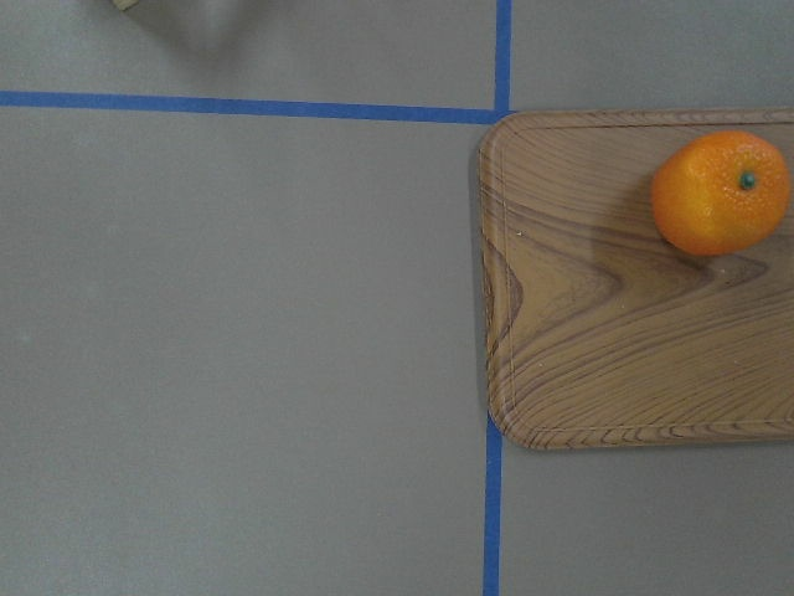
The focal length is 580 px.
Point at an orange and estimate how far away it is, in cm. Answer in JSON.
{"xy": [720, 191], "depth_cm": 31.8}
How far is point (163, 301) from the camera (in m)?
0.371
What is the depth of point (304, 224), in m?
0.376
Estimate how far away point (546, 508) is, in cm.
36.7
